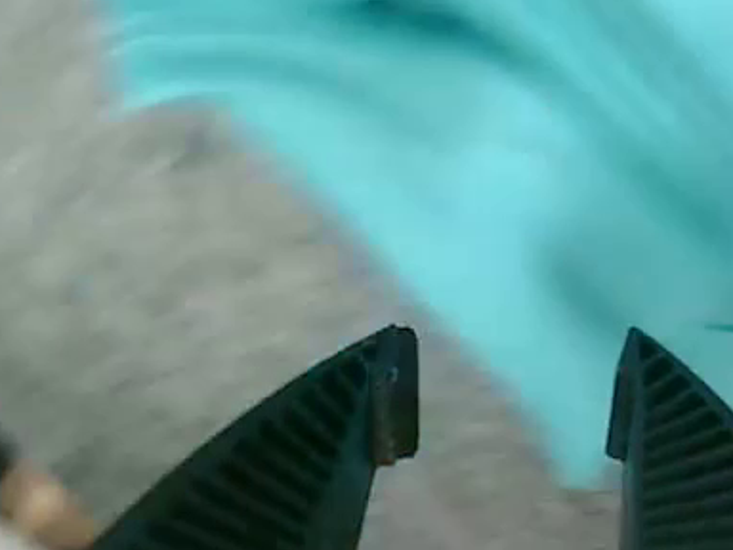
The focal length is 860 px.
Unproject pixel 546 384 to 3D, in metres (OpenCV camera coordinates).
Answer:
(0.044, 0.027, 0.208)

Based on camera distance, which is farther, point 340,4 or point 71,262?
point 71,262

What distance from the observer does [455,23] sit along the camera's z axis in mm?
168

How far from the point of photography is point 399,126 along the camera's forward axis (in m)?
0.180

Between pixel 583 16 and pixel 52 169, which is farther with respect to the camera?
pixel 52 169

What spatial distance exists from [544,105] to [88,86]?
0.309 feet

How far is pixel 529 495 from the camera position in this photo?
0.226 meters

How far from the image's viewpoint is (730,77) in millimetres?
166

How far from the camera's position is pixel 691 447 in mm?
101

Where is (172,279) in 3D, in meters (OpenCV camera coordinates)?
(-0.044, 0.001, 0.205)

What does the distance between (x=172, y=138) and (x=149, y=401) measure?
71mm

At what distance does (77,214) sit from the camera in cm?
20.0

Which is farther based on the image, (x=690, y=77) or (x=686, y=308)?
(x=686, y=308)

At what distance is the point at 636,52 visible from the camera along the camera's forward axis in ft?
0.545

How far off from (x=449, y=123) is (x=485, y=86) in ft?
0.036

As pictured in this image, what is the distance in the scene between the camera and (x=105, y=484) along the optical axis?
238 millimetres

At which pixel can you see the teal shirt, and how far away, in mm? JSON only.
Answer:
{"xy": [613, 100], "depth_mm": 171}

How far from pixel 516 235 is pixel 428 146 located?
29 mm
